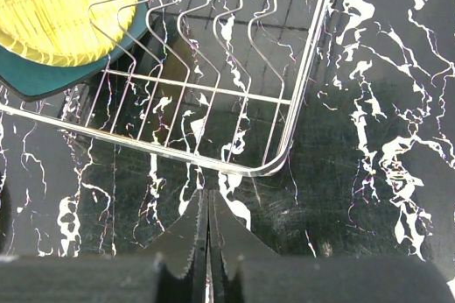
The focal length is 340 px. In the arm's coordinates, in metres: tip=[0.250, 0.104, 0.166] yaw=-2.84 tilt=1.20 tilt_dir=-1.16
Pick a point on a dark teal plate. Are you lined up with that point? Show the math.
Dark teal plate: at (34, 81)
Spot straight below the gripper: (262, 231)
Gap right in the picture ≈ -0.174 m
Gap up in the picture ≈ 0.123 m
Picture right, in the arm's axes = (cos(yaw), sin(yaw)) = (cos(-2.84), sin(-2.84)) = (-0.955, -0.297)
Picture up, in the arm's axes = (-sin(yaw), cos(yaw)) = (0.297, -0.955)
Move = gap right * picture right + gap up * picture up = -0.174 * (-0.955, -0.297) + 0.123 * (0.297, -0.955) = (0.203, -0.066) m
Target = tip + move = (0.250, 0.104) + (0.203, -0.066) = (0.453, 0.038) m
Distance to move = sqrt(0.203^2 + (-0.066)^2) = 0.213 m
Lined up (within 0.02 m)? 0.213 >= 0.02, so no
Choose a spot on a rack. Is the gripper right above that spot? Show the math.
Rack: at (213, 85)
Spot straight below the gripper: (262, 231)
Gap right in the picture ≈ -0.041 m
Gap up in the picture ≈ 0.142 m
Picture right, in the arm's axes = (cos(yaw), sin(yaw)) = (cos(-2.84), sin(-2.84)) = (-0.955, -0.297)
Picture up, in the arm's axes = (-sin(yaw), cos(yaw)) = (0.297, -0.955)
Move = gap right * picture right + gap up * picture up = -0.041 * (-0.955, -0.297) + 0.142 * (0.297, -0.955) = (0.081, -0.123) m
Target = tip + move = (0.250, 0.104) + (0.081, -0.123) = (0.331, -0.019) m
Distance to move = sqrt(0.081^2 + (-0.123)^2) = 0.147 m
Lined up (within 0.02 m)? 0.147 >= 0.02, so no
